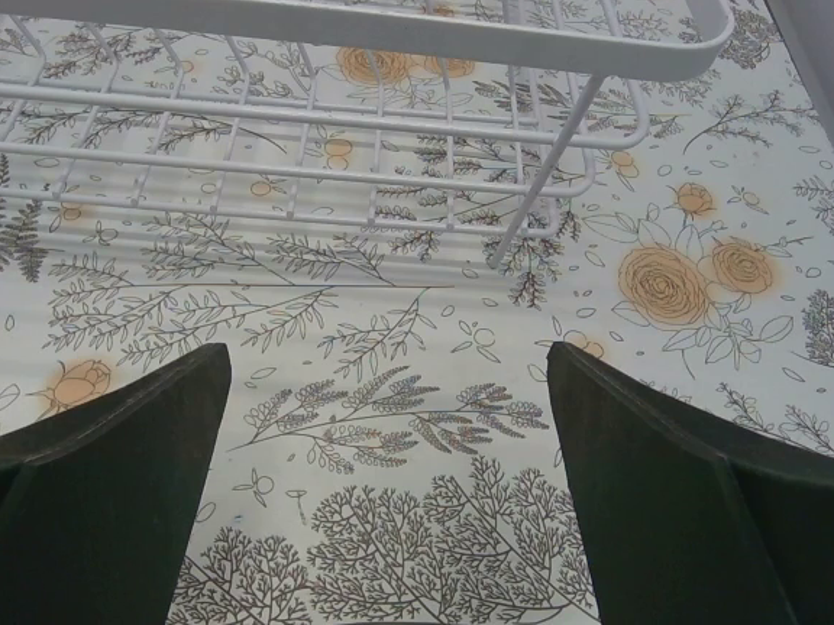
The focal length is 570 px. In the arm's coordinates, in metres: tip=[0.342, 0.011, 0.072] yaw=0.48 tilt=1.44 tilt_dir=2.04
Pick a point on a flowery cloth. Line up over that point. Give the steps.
Flowery cloth: at (406, 509)
Spot straight below the gripper: (373, 430)
Error right in the image ≈ 0.012 m
Error up in the image ≈ -0.027 m
Image right, in the arm's axes = (cos(yaw), sin(yaw)) = (cos(0.48), sin(0.48)) = (0.887, 0.462)
Image up, in the arm's axes = (-sin(yaw), cos(yaw)) = (-0.462, 0.887)
Move = error right * image right + error up * image up = 0.012 * (0.887, 0.462) + (-0.027) * (-0.462, 0.887) = (0.023, -0.018) m
New position = tip + move = (0.342, 0.011) + (0.023, -0.018) = (0.365, -0.007) m
Length of the move = sqrt(0.023^2 + (-0.018)^2) = 0.029 m
Lined up before moving (within 0.02 m)? 0.029 >= 0.02, so no
